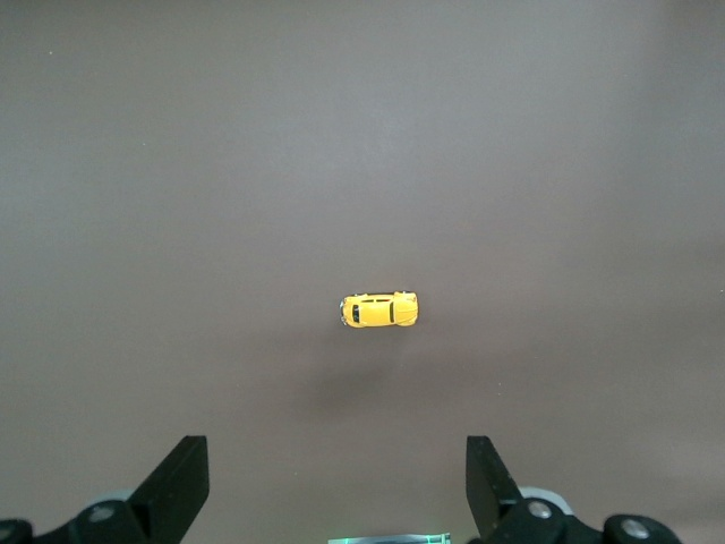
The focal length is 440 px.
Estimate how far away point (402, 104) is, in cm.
59.4
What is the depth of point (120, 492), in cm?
69.3
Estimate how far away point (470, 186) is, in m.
0.609
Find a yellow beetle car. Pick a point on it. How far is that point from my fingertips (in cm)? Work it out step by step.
Where the fingertips would meet: pixel (338, 443), depth ≈ 16.4 cm
Yellow beetle car: pixel (378, 308), depth ≈ 60.4 cm
Ahead = object depth - fingertip depth = 60.4 - 16.4 = 44.0 cm
Right of the fingertips ≈ 2.8 cm
Down from the fingertips ≈ -1.9 cm
Total distance = sqrt(ahead^2 + right^2 + down^2) = sqrt(44.0^2 + 2.8^2 + (-1.9)^2) = 44.1 cm
